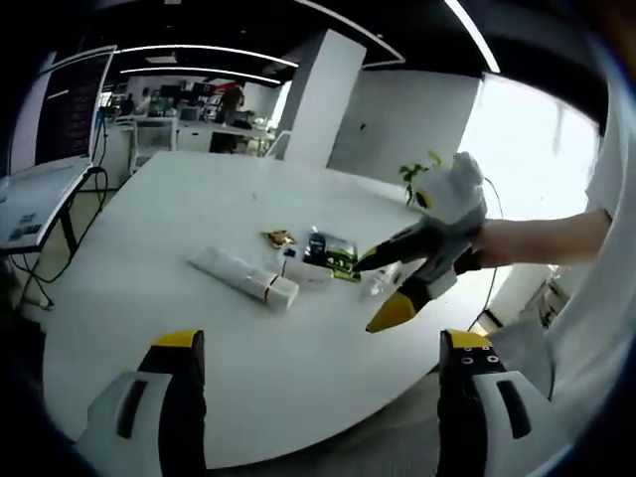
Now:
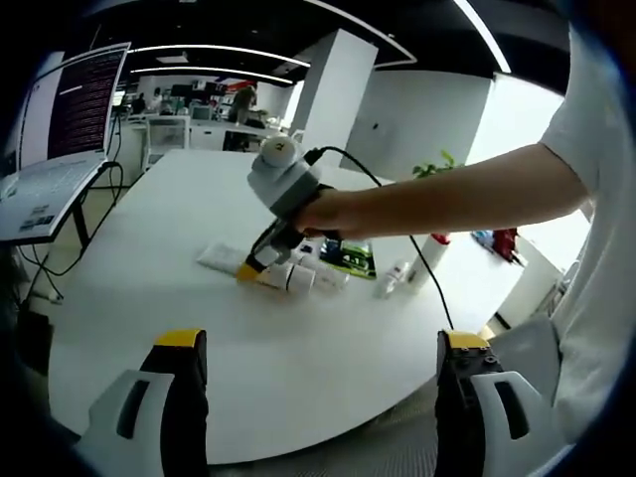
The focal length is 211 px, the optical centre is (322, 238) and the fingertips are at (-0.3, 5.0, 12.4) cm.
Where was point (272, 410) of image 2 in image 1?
[265, 412]
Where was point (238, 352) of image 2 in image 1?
[232, 354]
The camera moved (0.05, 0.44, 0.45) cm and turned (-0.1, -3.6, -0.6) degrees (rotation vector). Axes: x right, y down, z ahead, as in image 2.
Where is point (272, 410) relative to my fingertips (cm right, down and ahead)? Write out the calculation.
Match in image 1: (265, 412)
Lens distortion: too large to triangulate
Depth by eye ≈ 15.4 cm
Right of the camera ≈ -5.0 cm
Down from the camera ≈ 17.4 cm
Offset = (right, down, depth) - fingertips = (-5.0, 17.4, 15.4) - (-0.3, 5.0, 12.4) = (-4.7, 12.4, 3.0) cm
Would closing now pinch that exact spot? no
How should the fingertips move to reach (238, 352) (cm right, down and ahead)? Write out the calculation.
Match in image 1: (232, 354)
Lens distortion: too large to triangulate
Depth by eye ≈ 20.2 cm
Right of the camera ≈ -9.5 cm
Down from the camera ≈ 13.1 cm
Offset = (right, down, depth) - fingertips = (-9.5, 13.1, 20.2) - (-0.3, 5.0, 12.4) = (-9.2, 8.1, 7.8) cm
Would closing now pinch that exact spot? no
